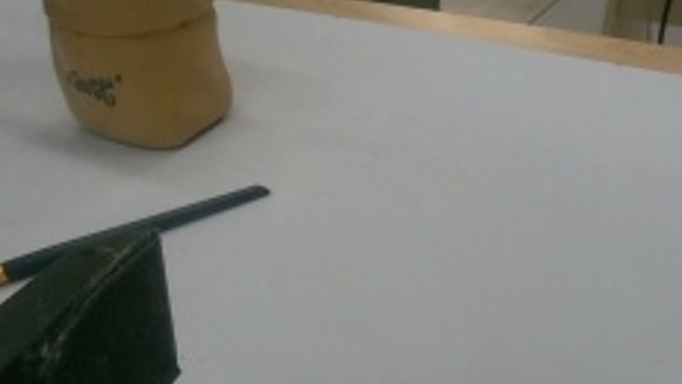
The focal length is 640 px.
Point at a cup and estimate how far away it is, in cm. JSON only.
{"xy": [137, 48], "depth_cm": 28.7}
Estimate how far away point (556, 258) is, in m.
0.249
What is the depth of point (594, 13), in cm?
249.7
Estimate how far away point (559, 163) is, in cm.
30.3
